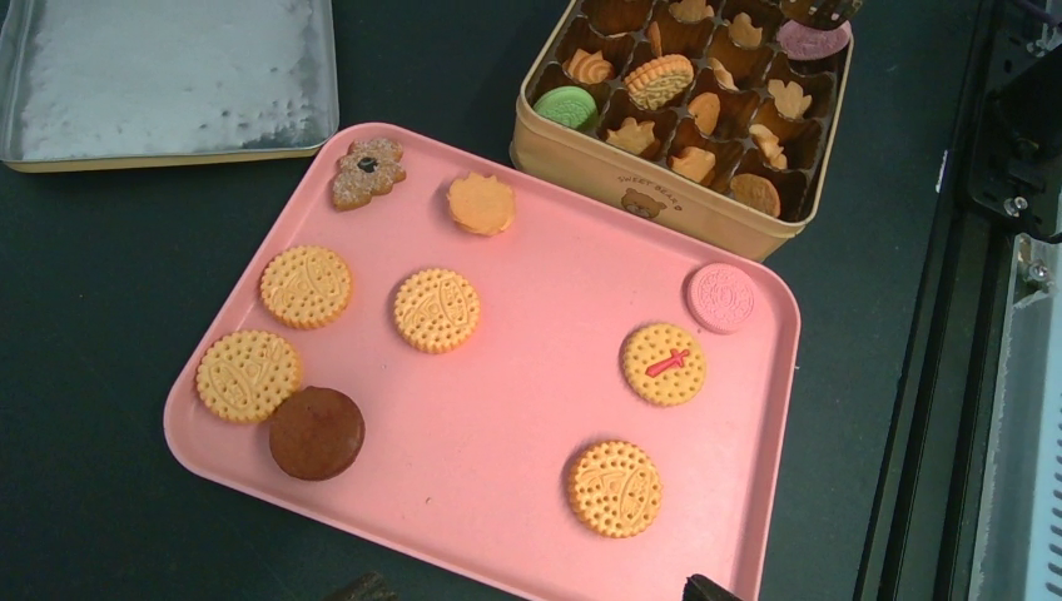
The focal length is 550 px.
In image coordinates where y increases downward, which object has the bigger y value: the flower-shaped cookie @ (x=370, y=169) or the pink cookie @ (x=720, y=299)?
the pink cookie
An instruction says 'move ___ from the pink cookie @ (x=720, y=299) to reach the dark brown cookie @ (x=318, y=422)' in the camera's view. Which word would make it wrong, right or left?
right
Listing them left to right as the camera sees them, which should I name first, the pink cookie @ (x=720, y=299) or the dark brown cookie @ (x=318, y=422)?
the dark brown cookie
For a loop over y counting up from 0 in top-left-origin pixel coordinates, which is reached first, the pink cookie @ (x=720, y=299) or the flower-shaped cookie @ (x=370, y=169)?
the flower-shaped cookie
